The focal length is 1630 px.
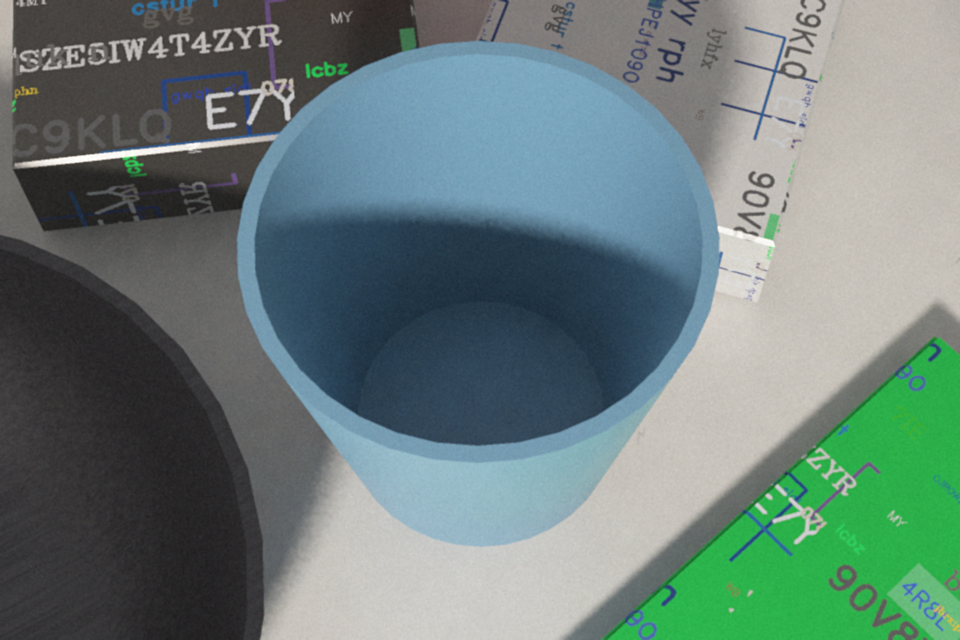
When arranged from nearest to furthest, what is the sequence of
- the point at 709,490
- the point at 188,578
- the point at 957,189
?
the point at 188,578 → the point at 709,490 → the point at 957,189

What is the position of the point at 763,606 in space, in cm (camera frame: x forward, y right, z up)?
(32.5, 5.7, -5.7)

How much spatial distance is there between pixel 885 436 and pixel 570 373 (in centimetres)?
6.8

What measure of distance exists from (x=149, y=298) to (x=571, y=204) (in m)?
0.104

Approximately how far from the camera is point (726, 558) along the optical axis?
0.330m

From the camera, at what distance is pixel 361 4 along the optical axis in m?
0.370

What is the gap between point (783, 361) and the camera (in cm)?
36.0

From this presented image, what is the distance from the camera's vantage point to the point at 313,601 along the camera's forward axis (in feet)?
1.104

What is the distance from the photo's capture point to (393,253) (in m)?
0.340

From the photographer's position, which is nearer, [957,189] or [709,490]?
[709,490]

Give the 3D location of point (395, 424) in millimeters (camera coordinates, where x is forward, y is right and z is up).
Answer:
(350, -18, -22)

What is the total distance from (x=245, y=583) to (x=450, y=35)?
16.4cm

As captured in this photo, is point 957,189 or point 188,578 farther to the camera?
point 957,189

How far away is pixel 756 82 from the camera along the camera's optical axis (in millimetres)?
361

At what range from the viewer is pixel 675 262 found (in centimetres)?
29.9

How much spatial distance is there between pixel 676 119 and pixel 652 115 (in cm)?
6.3

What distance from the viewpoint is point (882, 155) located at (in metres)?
0.384

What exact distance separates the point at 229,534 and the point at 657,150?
0.107 m

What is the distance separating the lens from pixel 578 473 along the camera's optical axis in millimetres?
294

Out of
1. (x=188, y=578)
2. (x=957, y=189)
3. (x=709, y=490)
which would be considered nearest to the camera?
(x=188, y=578)

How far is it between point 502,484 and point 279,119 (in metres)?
0.113

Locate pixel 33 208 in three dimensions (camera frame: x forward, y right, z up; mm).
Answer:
(366, -101, 25)
